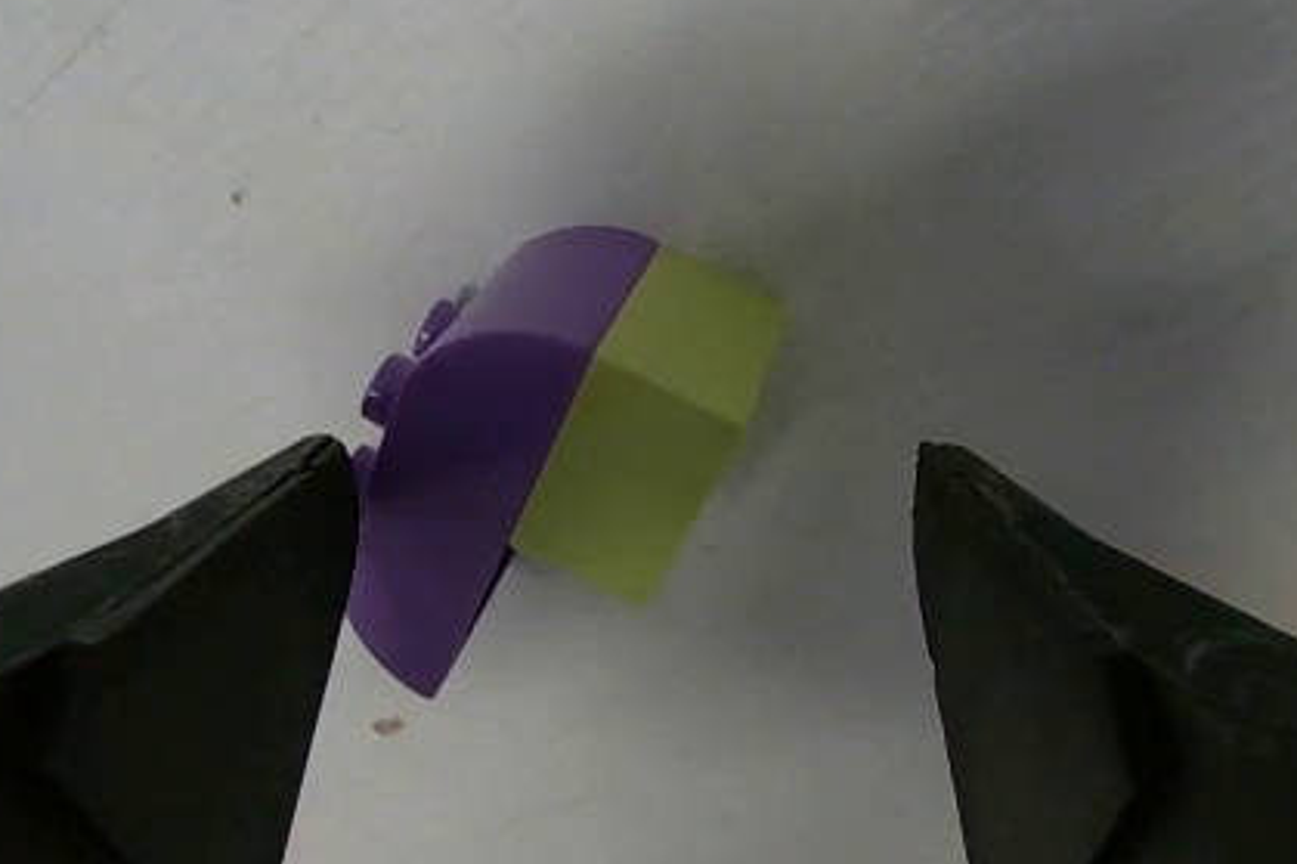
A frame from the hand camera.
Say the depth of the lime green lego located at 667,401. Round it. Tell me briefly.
Around 5 inches.
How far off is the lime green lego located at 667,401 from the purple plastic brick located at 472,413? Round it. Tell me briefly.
The distance is about 1 inch.
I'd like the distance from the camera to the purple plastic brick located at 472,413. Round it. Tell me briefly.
6 inches or so.
